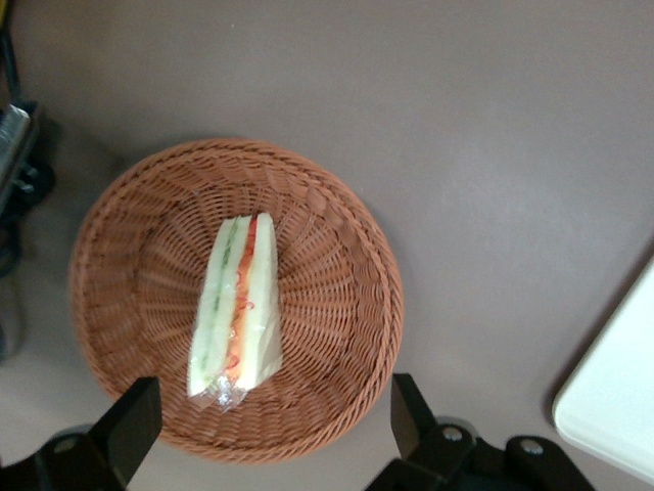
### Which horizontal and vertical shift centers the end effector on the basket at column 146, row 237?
Left by 0.160m; up by 0.029m

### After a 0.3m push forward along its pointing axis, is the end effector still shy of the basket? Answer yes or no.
No

